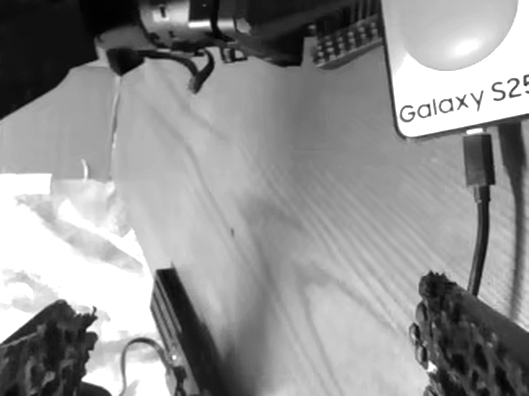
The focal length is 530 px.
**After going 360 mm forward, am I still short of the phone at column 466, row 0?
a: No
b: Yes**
a

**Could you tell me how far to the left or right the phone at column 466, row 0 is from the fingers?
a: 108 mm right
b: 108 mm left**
a

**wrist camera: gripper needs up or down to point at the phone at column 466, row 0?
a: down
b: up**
b

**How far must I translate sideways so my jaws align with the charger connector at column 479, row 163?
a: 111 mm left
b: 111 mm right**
b

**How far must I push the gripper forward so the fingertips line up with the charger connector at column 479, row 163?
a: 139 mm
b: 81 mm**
a

